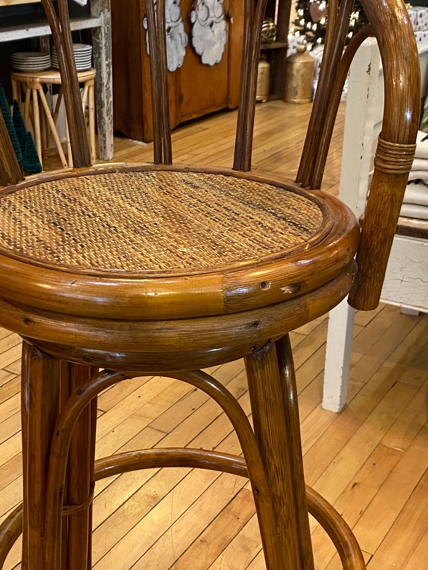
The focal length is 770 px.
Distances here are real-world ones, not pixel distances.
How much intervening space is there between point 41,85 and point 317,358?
78.4 inches

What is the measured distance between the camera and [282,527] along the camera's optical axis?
0.81 meters

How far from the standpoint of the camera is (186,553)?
1.37m

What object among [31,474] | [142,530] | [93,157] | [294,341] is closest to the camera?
[31,474]

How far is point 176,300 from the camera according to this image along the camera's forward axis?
2.02 ft

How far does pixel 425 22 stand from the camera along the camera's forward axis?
7.60ft

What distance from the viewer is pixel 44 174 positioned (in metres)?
1.02

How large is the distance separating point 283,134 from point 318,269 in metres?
3.66

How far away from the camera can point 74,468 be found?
3.58 ft

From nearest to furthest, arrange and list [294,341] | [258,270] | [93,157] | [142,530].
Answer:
[258,270]
[142,530]
[294,341]
[93,157]

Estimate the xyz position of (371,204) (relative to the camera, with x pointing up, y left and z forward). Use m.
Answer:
(0.08, -0.16, 0.78)

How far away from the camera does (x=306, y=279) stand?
2.23 feet

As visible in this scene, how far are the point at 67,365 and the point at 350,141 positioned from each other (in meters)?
0.87

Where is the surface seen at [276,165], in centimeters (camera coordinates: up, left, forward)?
(56, -29, 367)

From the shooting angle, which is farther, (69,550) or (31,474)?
(69,550)

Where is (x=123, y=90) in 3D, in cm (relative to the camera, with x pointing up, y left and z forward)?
(102, 48, 411)

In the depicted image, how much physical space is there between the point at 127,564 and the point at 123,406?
0.54m

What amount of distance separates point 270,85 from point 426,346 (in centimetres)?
342

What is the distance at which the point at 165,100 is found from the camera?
1.10 m

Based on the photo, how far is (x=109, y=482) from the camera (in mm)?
1558

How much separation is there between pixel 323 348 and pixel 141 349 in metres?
1.55

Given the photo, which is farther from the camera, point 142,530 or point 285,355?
point 142,530

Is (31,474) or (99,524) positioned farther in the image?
(99,524)
